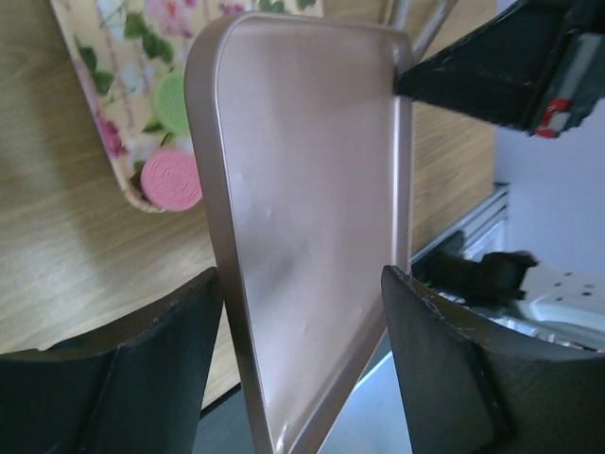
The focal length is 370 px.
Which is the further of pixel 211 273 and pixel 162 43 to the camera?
pixel 162 43

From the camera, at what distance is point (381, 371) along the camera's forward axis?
0.549m

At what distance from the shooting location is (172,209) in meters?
0.264

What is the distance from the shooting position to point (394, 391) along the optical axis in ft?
1.922

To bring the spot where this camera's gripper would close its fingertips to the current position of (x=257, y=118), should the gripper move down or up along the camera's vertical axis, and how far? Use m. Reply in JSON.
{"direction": "up", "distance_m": 0.058}

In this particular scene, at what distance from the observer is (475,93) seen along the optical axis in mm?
217

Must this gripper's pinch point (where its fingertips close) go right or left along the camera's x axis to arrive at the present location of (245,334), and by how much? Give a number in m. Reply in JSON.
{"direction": "left", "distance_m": 0.020}

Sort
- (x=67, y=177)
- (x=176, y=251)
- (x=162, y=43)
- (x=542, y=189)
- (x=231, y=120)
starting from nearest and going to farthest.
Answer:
1. (x=231, y=120)
2. (x=67, y=177)
3. (x=162, y=43)
4. (x=176, y=251)
5. (x=542, y=189)

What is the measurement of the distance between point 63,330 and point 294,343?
0.574ft

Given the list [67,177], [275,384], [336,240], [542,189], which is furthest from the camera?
[542,189]

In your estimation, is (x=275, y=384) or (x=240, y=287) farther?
(x=275, y=384)

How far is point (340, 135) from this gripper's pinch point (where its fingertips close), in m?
0.081

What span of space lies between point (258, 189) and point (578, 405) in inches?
4.49

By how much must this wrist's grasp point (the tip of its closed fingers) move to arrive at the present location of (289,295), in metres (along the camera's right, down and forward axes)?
(-0.006, 0.013, 0.023)

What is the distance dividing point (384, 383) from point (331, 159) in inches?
18.67

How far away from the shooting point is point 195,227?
0.304 metres

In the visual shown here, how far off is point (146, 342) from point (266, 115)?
0.298 ft

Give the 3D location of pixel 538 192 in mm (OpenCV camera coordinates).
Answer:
(460, -74, 724)

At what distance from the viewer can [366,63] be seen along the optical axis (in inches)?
8.02

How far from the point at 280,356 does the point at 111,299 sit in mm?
163

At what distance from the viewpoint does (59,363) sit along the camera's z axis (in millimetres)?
51

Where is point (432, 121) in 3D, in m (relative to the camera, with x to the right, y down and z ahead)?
(0.182, -0.156, 0.528)

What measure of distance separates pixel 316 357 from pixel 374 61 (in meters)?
0.171

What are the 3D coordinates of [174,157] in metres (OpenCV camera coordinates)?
(-0.096, -0.053, 0.270)

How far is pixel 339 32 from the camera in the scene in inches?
6.84

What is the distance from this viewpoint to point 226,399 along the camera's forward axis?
0.355 meters

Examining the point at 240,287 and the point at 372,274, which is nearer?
the point at 240,287
